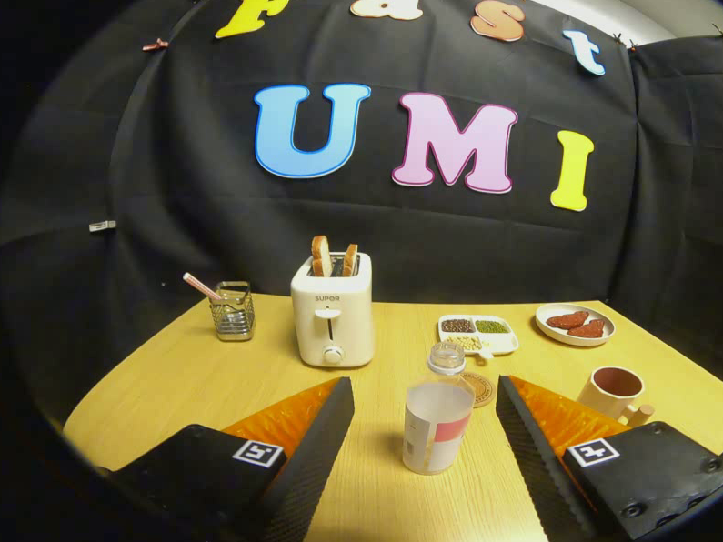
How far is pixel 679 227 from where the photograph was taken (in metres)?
0.596

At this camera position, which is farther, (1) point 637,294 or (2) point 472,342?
(1) point 637,294

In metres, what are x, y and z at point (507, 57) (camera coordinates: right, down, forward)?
(0.401, -0.776, 0.613)

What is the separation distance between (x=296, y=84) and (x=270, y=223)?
0.442 m

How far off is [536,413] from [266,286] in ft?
2.602

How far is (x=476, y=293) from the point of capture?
847 millimetres

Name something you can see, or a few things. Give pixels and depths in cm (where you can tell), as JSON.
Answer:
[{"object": "black cloth wall", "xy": [715, 195]}, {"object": "wire-and-glass holder", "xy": [233, 311]}, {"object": "cream toaster", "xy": [333, 311], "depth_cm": 42.3}, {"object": "frosted cup", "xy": [435, 427], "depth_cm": 20.9}, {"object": "mug", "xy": [614, 390]}, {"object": "small clear bottle", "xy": [446, 361]}]

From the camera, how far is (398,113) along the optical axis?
68.2 cm

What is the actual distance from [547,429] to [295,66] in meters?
0.937

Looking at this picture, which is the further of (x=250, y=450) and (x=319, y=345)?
(x=319, y=345)

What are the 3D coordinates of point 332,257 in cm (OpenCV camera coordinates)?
(-5.7, -2.8, 57.3)

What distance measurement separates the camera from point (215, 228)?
2.466ft

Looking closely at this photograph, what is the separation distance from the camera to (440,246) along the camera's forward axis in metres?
0.799

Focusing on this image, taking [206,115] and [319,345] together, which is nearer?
[319,345]

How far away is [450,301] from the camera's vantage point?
2.794 feet

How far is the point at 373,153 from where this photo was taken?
0.715 m

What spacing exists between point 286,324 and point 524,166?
31.68 inches

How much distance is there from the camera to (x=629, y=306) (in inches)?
32.27
